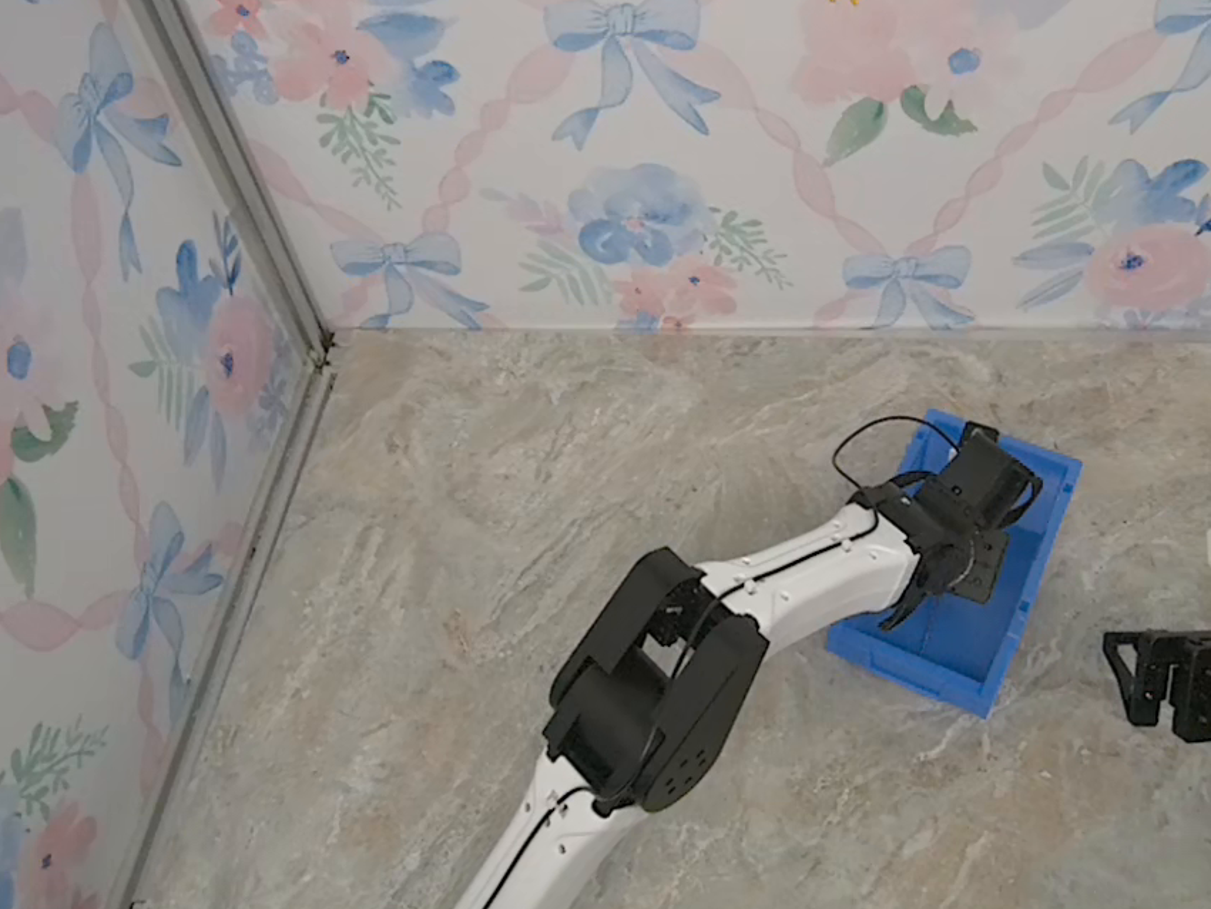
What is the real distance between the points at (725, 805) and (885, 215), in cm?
62.0
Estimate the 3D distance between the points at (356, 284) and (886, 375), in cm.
60.8
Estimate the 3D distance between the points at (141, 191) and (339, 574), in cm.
38.5
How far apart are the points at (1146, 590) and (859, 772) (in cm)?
33.9
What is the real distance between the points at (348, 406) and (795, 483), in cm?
49.9
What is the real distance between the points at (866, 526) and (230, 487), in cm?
71.5
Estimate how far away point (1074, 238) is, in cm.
115.8
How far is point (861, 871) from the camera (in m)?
0.858
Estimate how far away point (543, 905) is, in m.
0.633
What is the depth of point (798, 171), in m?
1.099
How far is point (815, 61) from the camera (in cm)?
100.0
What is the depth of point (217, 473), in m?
1.071
